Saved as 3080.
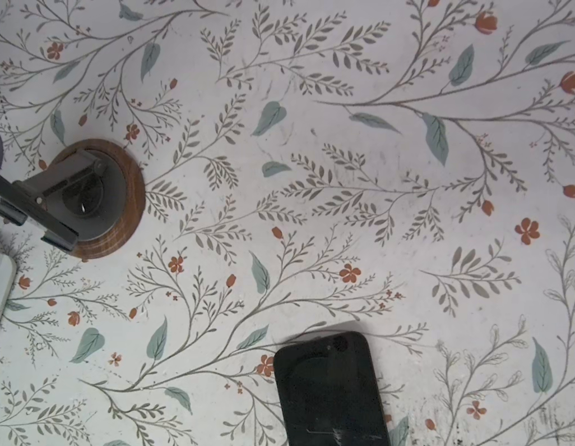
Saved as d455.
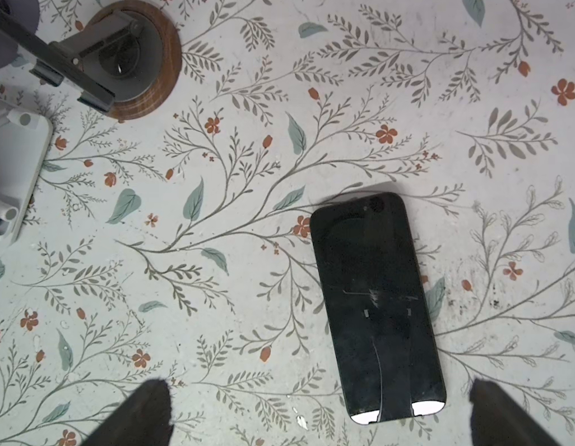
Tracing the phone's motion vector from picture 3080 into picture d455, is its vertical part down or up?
up
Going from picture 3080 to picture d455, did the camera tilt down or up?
down
